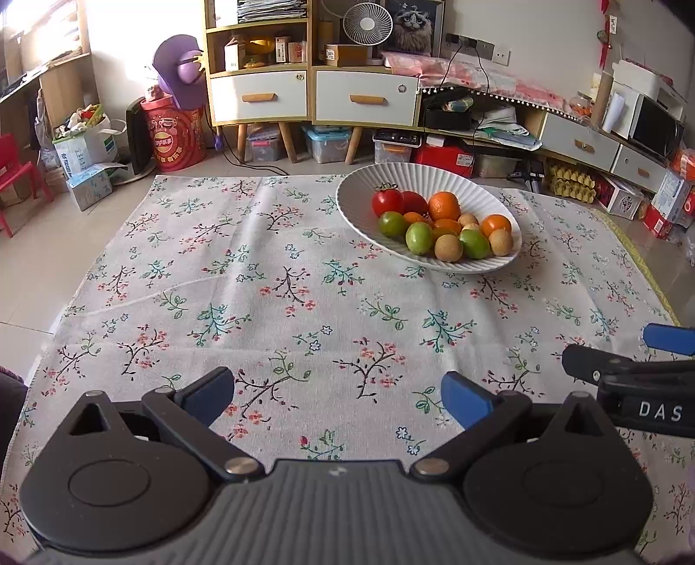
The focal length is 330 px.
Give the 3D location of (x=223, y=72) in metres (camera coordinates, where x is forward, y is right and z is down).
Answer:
(0.899, -0.407, -0.803)

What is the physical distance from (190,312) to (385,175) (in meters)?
0.28

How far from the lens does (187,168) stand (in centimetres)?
120.1

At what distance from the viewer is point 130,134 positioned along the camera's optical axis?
1.00 meters

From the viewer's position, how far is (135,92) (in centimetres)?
111.7

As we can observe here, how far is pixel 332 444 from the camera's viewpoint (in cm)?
20.4

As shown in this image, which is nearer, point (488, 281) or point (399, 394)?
point (399, 394)

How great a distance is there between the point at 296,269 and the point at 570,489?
293mm

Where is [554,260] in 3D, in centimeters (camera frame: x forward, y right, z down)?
(33.3, 27.0, -4.6)

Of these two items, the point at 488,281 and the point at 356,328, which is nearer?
the point at 356,328

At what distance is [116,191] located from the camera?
1.12 metres

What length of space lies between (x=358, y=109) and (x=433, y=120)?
10.88 inches

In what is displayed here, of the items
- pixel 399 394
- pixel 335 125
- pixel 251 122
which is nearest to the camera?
pixel 399 394

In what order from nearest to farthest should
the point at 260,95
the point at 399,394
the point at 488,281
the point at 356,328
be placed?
1. the point at 399,394
2. the point at 356,328
3. the point at 488,281
4. the point at 260,95

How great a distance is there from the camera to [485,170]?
3.878 ft

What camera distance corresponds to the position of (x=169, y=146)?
3.683 ft

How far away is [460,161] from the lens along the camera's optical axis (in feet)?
3.74

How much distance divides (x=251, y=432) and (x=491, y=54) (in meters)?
1.57

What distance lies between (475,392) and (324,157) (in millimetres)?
1258

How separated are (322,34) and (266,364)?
1229mm

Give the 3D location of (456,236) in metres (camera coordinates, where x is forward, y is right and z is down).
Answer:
(0.305, 0.119, -0.061)

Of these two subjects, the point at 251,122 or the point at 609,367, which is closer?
the point at 609,367

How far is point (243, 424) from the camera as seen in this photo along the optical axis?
0.21 metres
